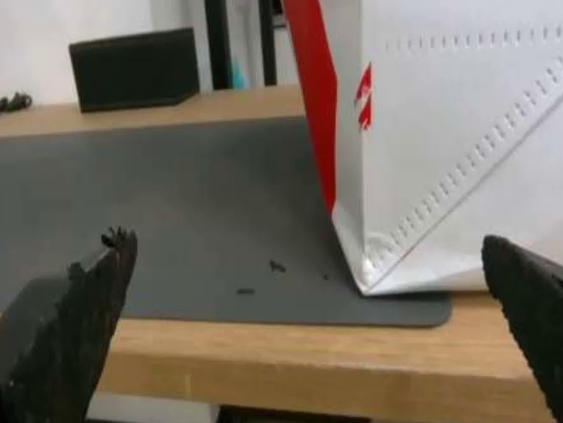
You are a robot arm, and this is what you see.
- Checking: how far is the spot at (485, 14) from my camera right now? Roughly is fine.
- 8 inches.
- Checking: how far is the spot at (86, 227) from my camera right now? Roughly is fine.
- 15 inches.
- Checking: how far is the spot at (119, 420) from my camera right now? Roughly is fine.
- 48 inches.
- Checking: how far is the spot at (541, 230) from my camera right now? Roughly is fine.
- 8 inches.
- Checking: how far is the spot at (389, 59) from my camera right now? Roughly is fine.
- 8 inches.
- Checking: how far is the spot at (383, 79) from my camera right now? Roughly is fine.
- 8 inches.
